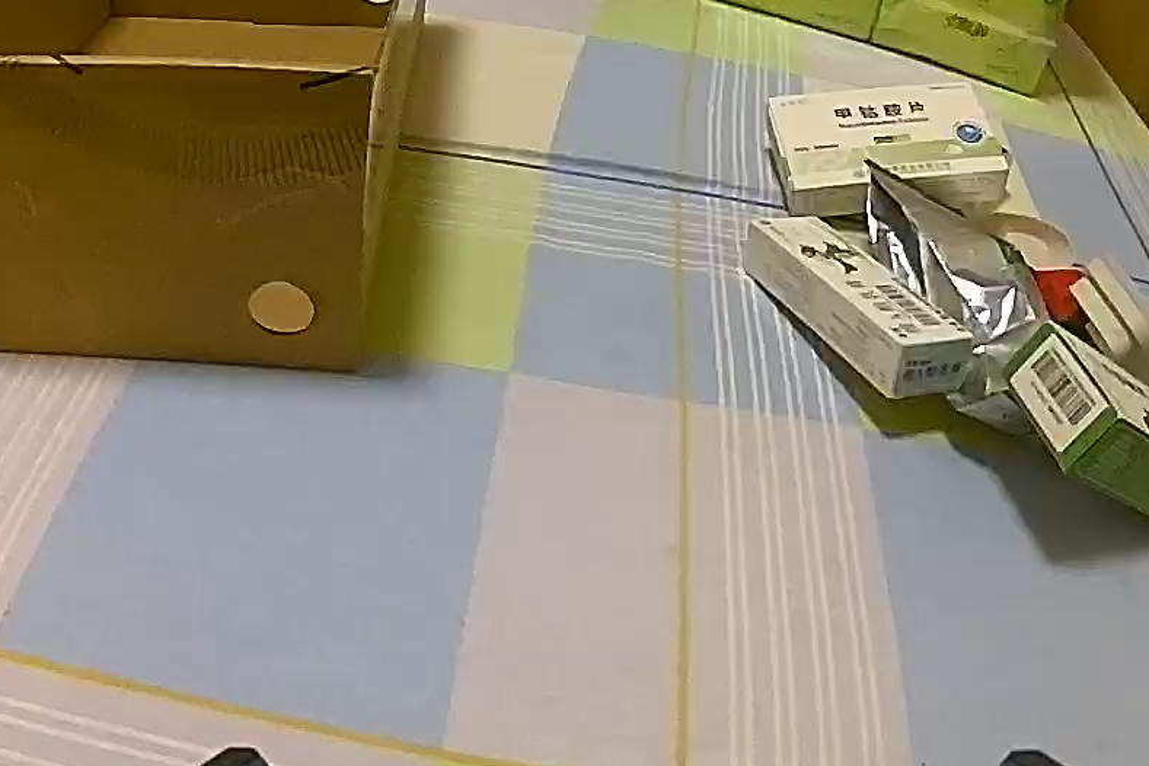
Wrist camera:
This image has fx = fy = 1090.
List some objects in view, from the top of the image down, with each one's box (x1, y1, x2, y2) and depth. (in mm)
white medicine box: [767, 80, 1009, 216]; 552 mm
silver foil packet: [865, 162, 1047, 433]; 485 mm

